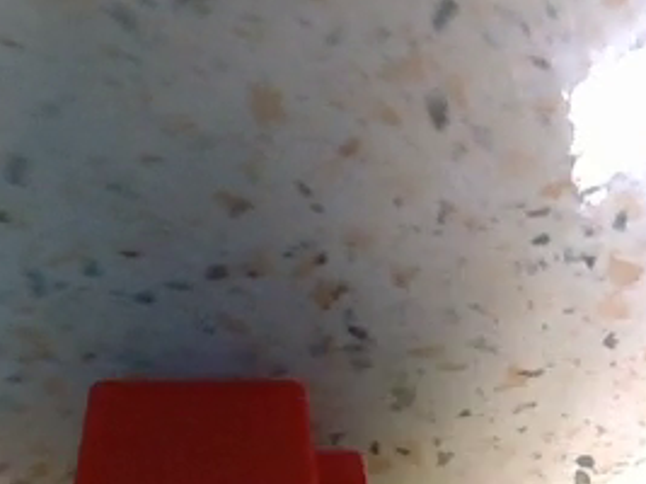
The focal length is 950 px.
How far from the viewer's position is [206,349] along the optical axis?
0.296ft

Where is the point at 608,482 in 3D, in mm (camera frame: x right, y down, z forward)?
(28, 24, 99)

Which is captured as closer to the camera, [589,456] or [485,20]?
[485,20]

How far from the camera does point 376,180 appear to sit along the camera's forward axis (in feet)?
0.269

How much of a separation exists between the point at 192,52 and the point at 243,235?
0.69 inches

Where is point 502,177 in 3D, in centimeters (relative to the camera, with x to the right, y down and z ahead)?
(1.5, -0.6, 8.2)

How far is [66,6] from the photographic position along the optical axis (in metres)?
0.074

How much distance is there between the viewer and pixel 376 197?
0.271ft

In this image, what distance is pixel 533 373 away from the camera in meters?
0.092

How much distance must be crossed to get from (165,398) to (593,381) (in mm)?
40

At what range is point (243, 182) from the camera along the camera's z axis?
8.2 centimetres

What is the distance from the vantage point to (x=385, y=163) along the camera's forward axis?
0.266 feet

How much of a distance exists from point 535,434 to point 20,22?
0.062 meters

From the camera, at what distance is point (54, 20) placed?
2.92 inches

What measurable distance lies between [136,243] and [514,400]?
0.128ft

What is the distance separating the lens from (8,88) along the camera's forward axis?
0.252 ft

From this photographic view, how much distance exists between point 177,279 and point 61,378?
1.7 cm

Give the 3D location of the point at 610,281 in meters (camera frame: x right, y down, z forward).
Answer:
(0.025, 0.003, 0.087)

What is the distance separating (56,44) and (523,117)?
0.128 feet
